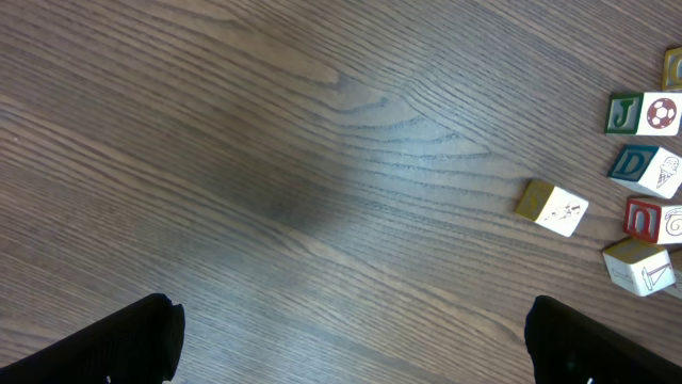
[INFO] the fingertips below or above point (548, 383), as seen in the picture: Above.
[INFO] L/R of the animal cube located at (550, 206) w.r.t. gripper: Right.
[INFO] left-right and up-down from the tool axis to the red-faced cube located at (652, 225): 24.0 centimetres to the right; 6.7 centimetres down.
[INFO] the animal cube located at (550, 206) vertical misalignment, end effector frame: 4.7 centimetres down.
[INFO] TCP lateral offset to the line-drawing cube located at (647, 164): 22.4 centimetres to the right.
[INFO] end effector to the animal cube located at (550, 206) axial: 15.0 centimetres.
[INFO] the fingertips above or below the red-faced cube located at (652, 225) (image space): Below.
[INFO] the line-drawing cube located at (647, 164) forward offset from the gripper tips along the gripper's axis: 16.4 centimetres.
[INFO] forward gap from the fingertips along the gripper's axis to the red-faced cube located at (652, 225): 15.6 centimetres.
